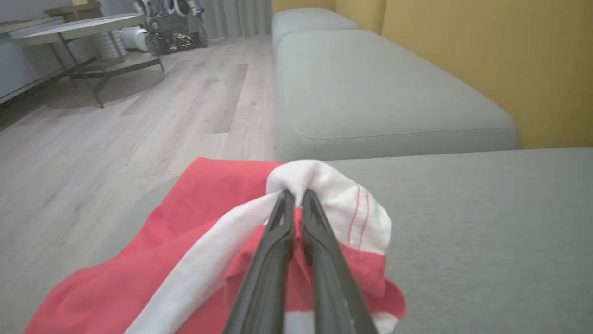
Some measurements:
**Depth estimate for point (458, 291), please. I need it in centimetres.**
Around 19.2 cm.

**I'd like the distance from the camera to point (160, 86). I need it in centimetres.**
About 170.5 cm from the camera.

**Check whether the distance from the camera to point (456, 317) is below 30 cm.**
Yes

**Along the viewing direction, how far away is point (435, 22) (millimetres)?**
Somewhere near 823 mm.

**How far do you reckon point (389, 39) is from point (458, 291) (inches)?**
It's about 52.9 in.

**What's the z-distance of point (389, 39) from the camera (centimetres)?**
It's roughly 118.4 cm from the lens.

